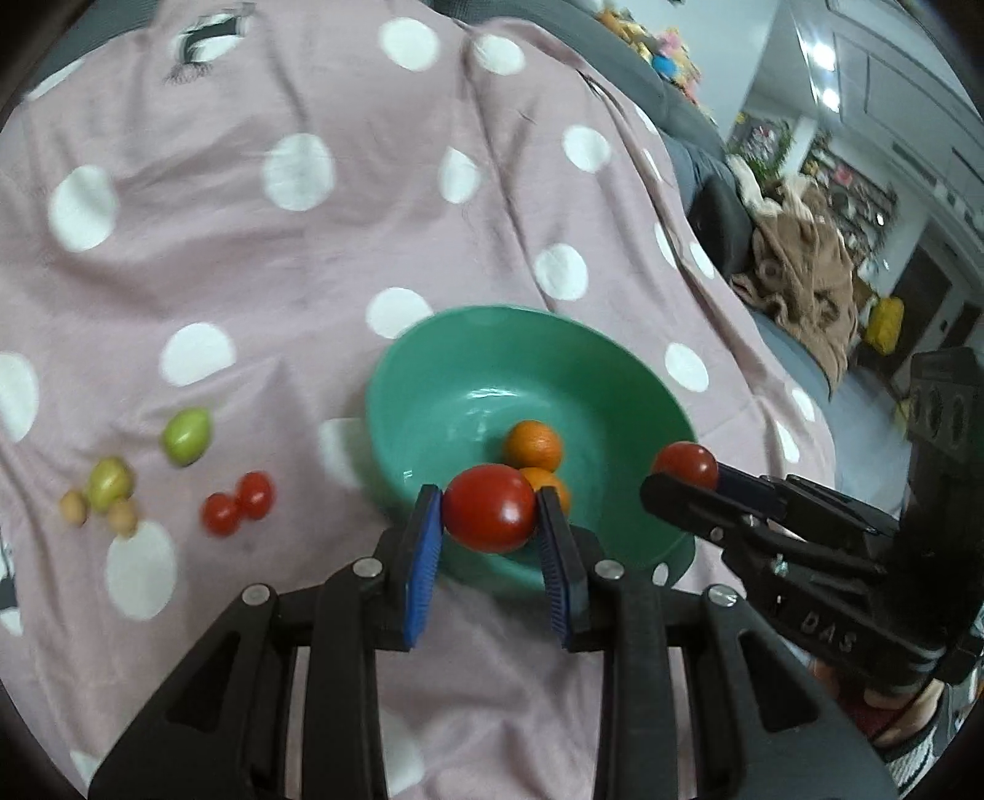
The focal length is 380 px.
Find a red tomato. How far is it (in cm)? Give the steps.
Position in the image: (490, 504)
Edge pixels: (441, 508), (534, 508)
Size in pixels = 534 − 441 = 93 px
True size ≈ 2.8 cm
Distance = focal length × true size / size in pixels = 380 × 2.8 / 93 = 11.4 cm
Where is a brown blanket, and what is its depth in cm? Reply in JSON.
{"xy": [797, 282], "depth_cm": 76.1}
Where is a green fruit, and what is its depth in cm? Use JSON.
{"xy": [186, 437], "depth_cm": 19.4}
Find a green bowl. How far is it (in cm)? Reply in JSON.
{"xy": [473, 370], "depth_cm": 29.3}
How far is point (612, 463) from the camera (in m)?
0.285
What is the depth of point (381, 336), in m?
0.344
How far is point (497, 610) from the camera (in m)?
0.186
